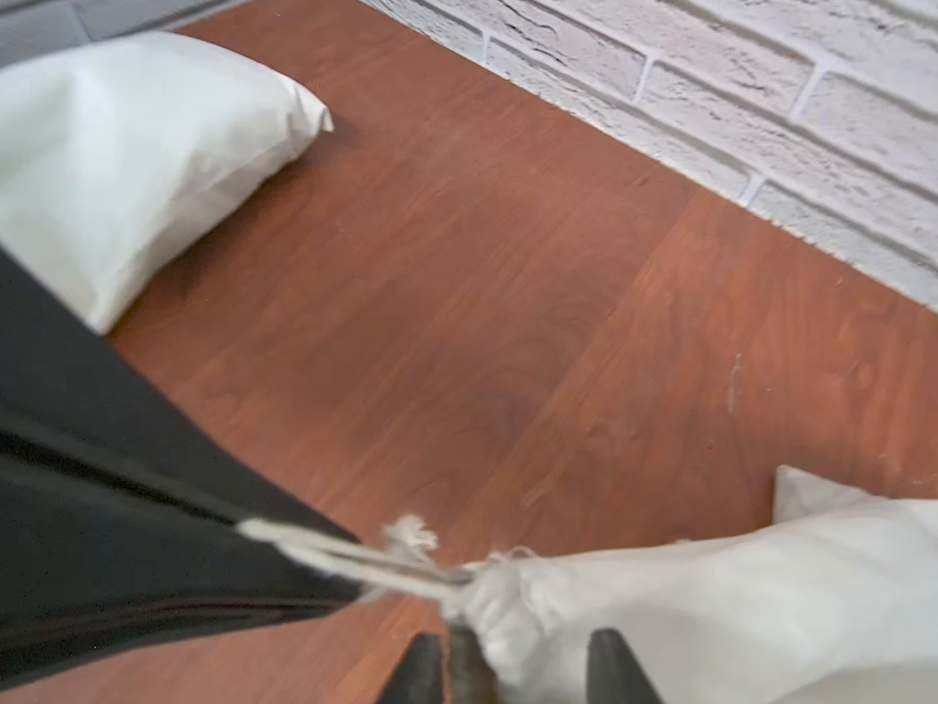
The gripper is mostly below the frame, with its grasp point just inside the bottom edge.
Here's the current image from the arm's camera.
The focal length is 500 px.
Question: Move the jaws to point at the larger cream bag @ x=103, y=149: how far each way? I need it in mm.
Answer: 270 mm left and 64 mm up.

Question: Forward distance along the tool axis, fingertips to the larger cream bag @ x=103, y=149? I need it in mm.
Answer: Around 285 mm.

